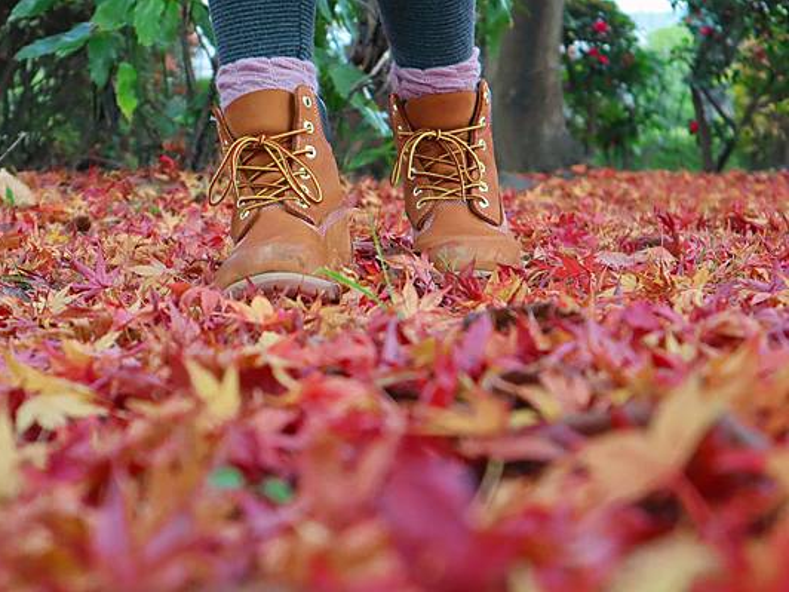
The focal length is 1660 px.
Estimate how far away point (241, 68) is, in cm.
144.3
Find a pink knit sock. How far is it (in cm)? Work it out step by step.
Location: (263, 76)
Endpoints: (217, 82), (315, 70)
Size in pixels = √((315 − 217)² + (82 − 70)²) = 99 px
Real size ≈ 8.6 cm
Depth = focal length × real size / size in pixels = 1660 × 8.6 / 99 = 144.2 cm
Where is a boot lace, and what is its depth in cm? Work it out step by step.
Location: (264, 174)
Endpoints: (211, 180), (310, 169)
Size in pixels = √((310 − 211)² + (180 − 169)²) = 100 px
Real size ≈ 8.7 cm
Depth = focal length × real size / size in pixels = 1660 × 8.7 / 100 = 144.4 cm
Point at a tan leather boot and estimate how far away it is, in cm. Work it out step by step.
Location: (281, 195)
Endpoints: (267, 89), (292, 293)
Size in pixels = √((292 − 267)² + (293 − 89)²) = 206 px
Real size ≈ 17.8 cm
Depth = focal length × real size / size in pixels = 1660 × 17.8 / 206 = 143.4 cm
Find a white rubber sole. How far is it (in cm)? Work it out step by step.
Location: (286, 285)
Endpoints: (224, 290), (340, 287)
Size in pixels = √((340 − 224)² + (290 − 287)²) = 116 px
Real size ≈ 9.6 cm
Depth = focal length × real size / size in pixels = 1660 × 9.6 / 116 = 137.4 cm
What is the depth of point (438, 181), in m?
1.600
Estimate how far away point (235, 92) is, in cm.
144.7
